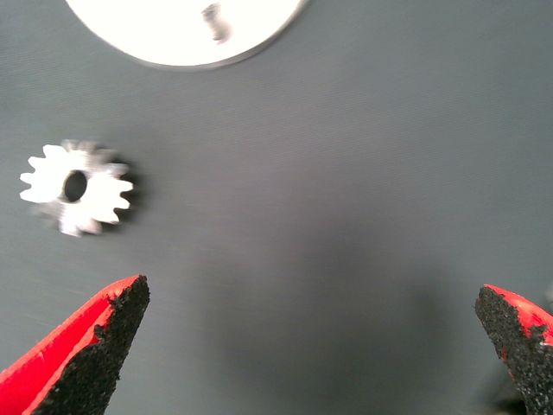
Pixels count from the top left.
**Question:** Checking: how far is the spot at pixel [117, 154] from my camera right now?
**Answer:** 16.9 cm

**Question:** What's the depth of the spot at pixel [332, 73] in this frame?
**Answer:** 17.0 cm

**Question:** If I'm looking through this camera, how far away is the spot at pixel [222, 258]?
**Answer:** 16.6 cm

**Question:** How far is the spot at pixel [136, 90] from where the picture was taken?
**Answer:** 17.2 cm

